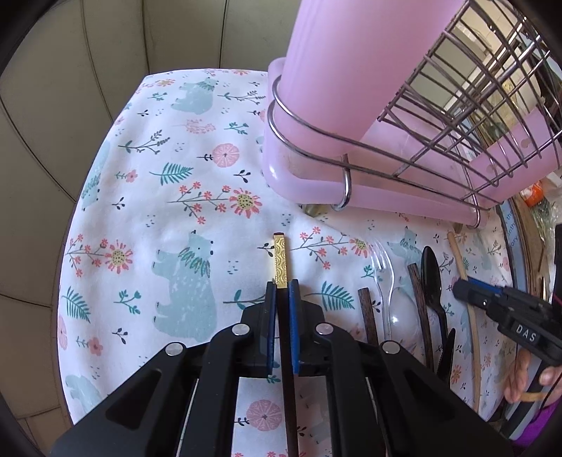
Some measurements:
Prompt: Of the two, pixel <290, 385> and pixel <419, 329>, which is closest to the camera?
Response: pixel <290, 385>

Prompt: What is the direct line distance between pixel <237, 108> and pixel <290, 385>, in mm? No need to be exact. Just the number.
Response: 213

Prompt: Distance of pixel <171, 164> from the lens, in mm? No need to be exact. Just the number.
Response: 134

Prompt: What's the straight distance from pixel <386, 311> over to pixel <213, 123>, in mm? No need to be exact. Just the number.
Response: 194

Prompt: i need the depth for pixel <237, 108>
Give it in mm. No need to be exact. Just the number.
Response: 166

